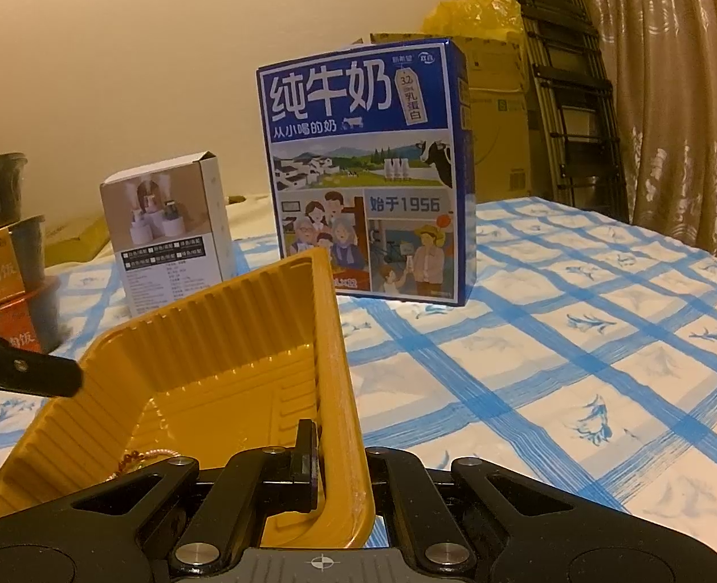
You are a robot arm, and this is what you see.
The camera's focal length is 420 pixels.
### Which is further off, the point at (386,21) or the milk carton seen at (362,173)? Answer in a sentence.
That's the point at (386,21).

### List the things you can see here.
There is a black gripper, a yellow-orange basket with a beaded item in it, a blue milk box, a smaller box, some stacked containers, a patterned cloth, a cardboard box, a yellow plastic bag, a folded black ladder-like frame and a curtain.

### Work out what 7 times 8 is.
7 times 8 is 56.

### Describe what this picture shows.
A black gripper is holding the edge of a yellow-orange plastic basket, with a blue milk box and a smaller box standing behind it on a blue and white patterned cloth.

